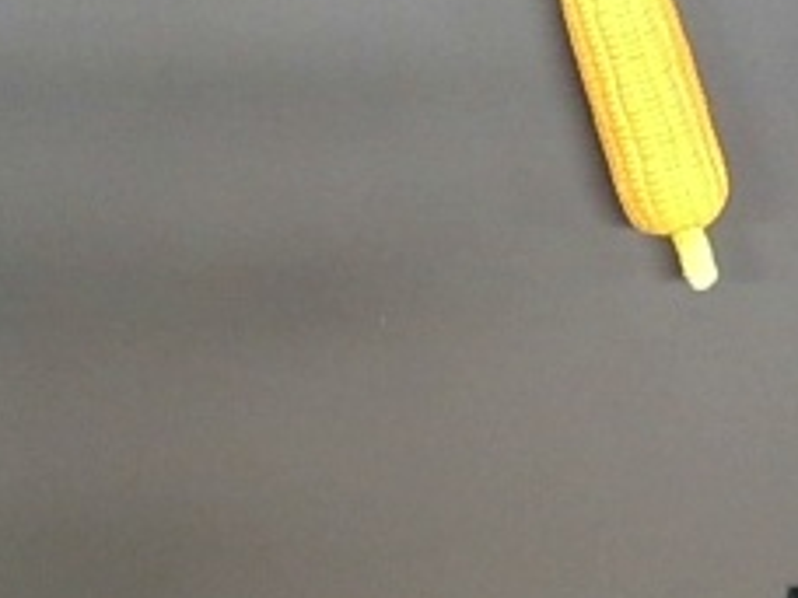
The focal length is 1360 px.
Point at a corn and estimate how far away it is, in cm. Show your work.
Pixel: (631, 50)
Endpoints: (582, 73), (682, 42)
Span in pixels = √((682 − 582)² + (73 − 42)²) = 105 px
Physical span ≈ 4.4 cm
Depth = focal length × physical span ÷ span in pixels = 1360 × 4.4 ÷ 105 = 57.0 cm
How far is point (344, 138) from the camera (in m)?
0.621
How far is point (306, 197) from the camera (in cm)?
62.5
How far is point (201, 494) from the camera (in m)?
0.645
